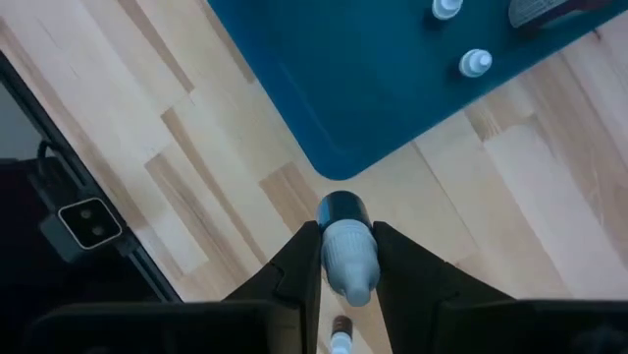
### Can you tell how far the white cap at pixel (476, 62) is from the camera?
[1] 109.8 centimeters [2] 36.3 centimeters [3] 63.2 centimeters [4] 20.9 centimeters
4

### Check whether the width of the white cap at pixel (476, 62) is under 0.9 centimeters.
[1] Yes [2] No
2

